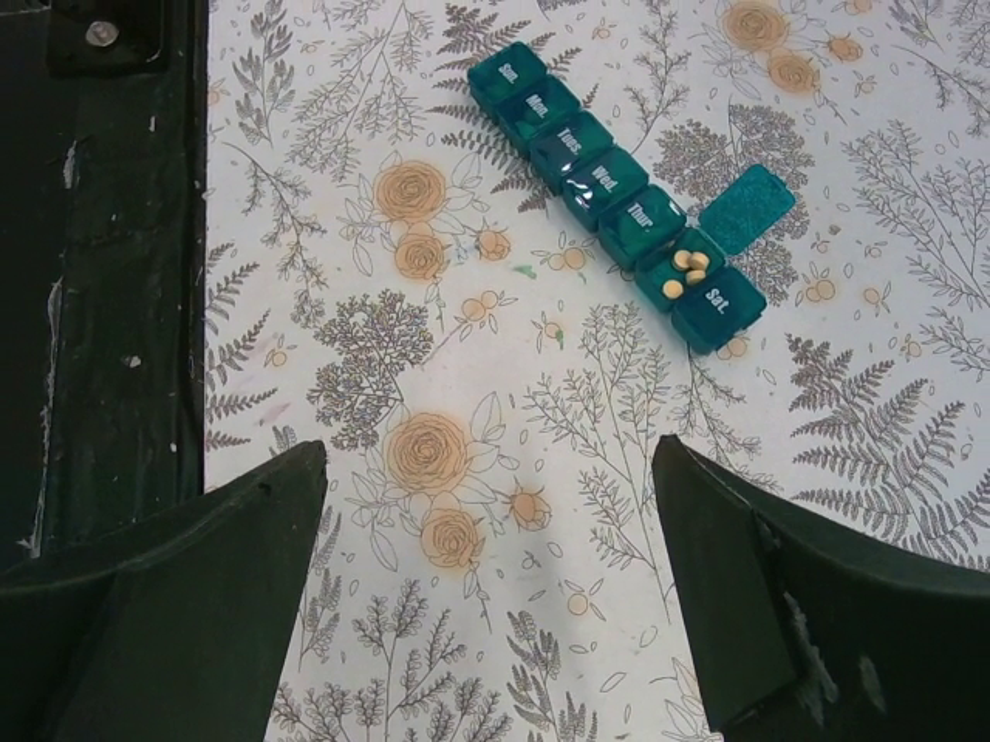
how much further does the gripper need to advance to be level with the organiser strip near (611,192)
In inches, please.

Something like 7.4 in.

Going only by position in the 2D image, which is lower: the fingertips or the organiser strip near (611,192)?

The fingertips are lower in the 2D image.

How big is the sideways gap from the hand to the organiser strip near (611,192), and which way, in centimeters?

It's 5.9 cm right.

